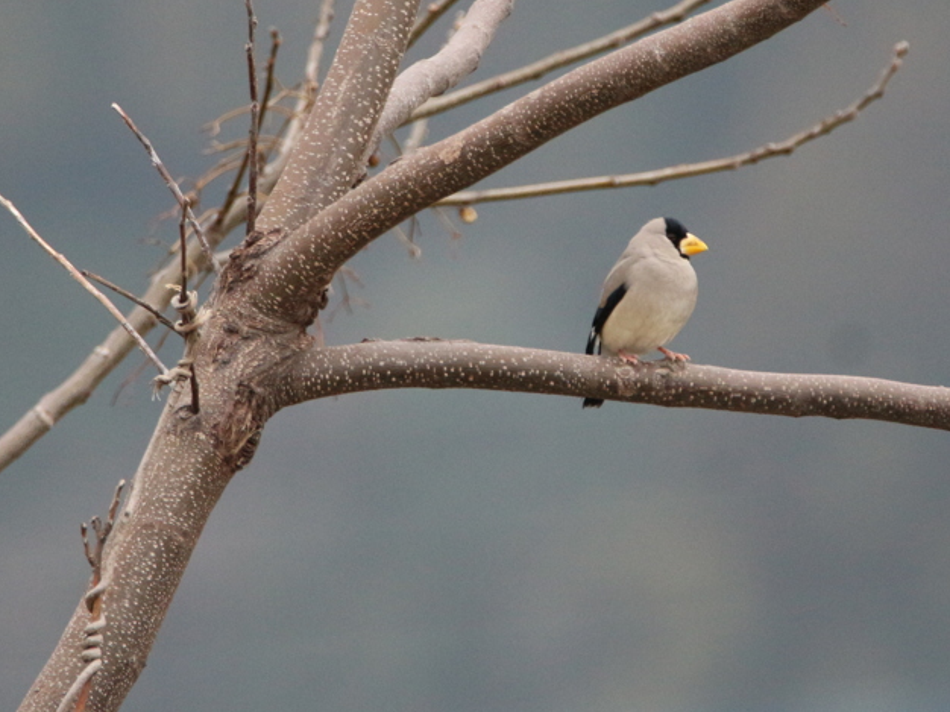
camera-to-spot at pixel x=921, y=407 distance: 1.31 metres
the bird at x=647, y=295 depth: 1.91 metres
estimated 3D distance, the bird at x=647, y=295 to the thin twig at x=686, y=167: 0.29 metres
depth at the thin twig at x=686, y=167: 1.64 metres
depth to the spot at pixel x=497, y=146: 1.28 metres
